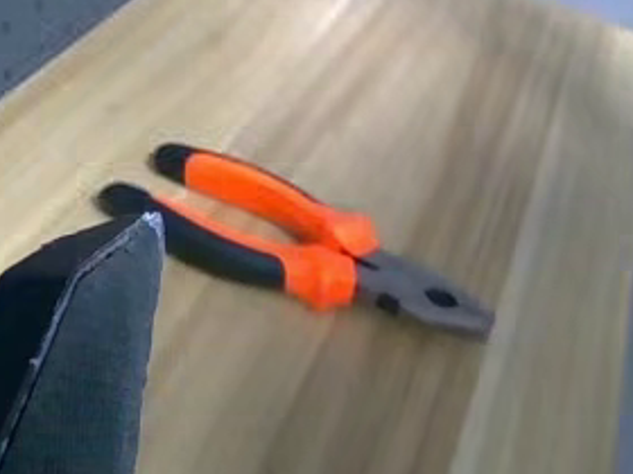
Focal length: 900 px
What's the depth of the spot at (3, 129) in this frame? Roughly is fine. About 37 cm.
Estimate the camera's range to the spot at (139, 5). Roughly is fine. About 46 cm.
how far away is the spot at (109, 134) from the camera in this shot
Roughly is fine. About 38 cm.
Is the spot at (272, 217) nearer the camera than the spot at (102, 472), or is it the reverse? The spot at (102, 472).
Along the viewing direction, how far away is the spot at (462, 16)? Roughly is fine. About 52 cm.
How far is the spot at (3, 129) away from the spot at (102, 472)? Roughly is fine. About 31 cm.
